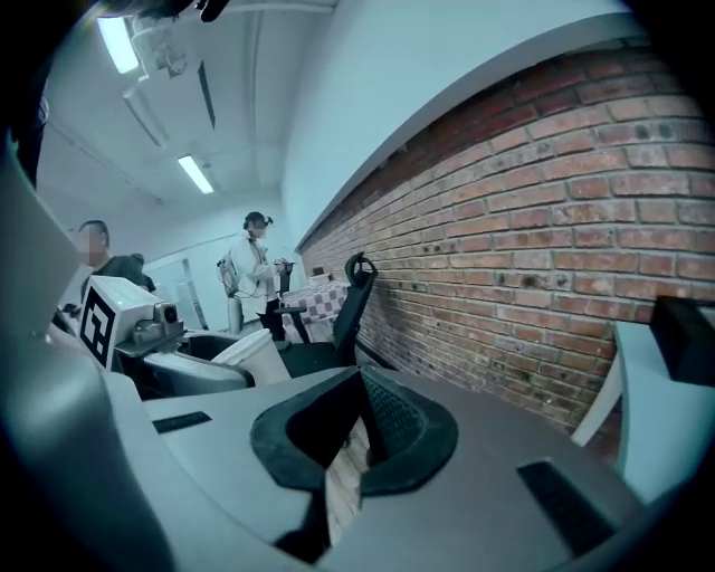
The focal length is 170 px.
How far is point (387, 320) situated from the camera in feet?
3.816

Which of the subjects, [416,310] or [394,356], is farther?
[394,356]

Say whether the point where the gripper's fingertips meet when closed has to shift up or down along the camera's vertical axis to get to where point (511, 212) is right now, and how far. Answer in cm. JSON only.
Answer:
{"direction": "up", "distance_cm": 26.0}

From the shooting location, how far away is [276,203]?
11.403ft

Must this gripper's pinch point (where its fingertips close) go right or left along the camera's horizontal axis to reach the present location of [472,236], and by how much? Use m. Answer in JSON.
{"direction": "right", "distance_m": 0.387}

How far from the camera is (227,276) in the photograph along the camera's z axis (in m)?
1.313

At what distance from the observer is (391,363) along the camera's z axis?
1282 millimetres

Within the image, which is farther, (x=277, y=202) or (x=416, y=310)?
(x=277, y=202)

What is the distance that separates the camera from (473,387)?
631mm

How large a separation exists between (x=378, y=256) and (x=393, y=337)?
1.899 feet

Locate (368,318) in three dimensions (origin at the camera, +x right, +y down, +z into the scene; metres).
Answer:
(0.058, 0.304, 1.436)

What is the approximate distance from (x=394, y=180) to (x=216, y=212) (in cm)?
413.9

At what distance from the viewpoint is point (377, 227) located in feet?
3.196

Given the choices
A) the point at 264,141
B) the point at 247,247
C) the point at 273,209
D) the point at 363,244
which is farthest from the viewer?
the point at 273,209

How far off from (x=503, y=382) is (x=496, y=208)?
0.644m

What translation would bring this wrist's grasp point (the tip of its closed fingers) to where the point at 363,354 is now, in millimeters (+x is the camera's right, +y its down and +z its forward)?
(30, 675, 1550)

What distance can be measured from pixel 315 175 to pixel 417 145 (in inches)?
38.83

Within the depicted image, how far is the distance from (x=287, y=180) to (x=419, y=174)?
253.7 cm

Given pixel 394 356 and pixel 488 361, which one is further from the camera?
pixel 394 356

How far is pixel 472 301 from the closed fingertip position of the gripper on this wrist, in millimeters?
633

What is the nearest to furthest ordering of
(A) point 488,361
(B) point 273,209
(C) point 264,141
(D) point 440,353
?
(A) point 488,361
(D) point 440,353
(C) point 264,141
(B) point 273,209

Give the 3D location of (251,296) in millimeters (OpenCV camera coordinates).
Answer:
(-1010, 118, 1398)

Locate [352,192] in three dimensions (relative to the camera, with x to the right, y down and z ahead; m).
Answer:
(-0.063, -0.639, 1.097)

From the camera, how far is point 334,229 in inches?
61.11

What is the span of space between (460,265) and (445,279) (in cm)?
10.1

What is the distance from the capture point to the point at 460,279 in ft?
1.958

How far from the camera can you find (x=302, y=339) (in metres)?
1.218
